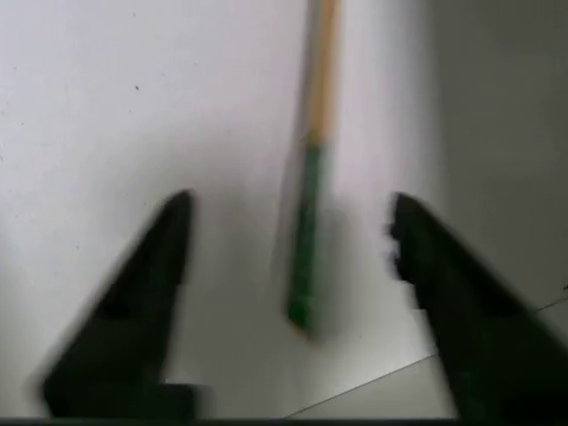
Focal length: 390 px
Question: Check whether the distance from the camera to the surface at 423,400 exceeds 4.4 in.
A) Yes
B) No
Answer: A

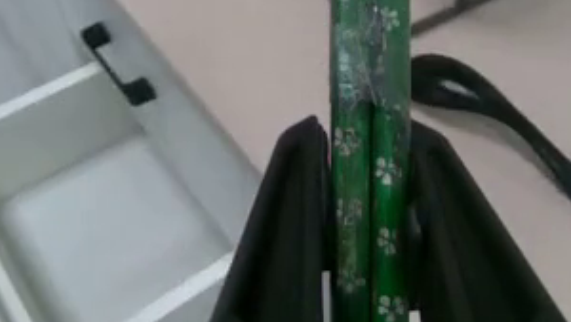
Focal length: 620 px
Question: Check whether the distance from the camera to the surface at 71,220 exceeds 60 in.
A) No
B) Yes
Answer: A

